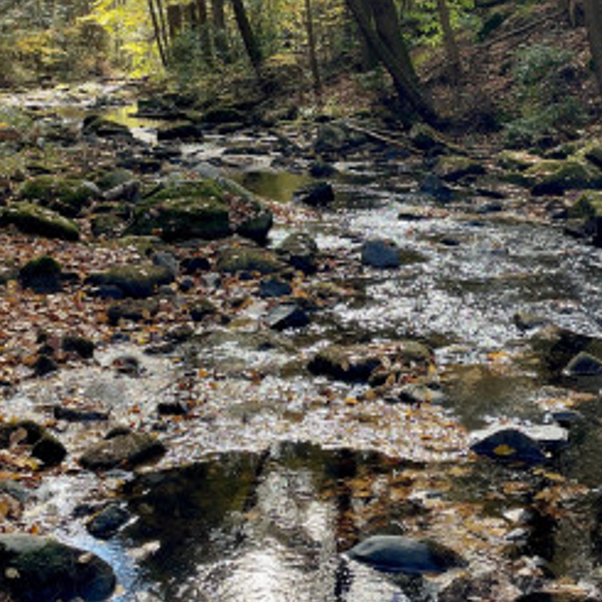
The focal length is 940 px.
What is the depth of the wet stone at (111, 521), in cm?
514.1
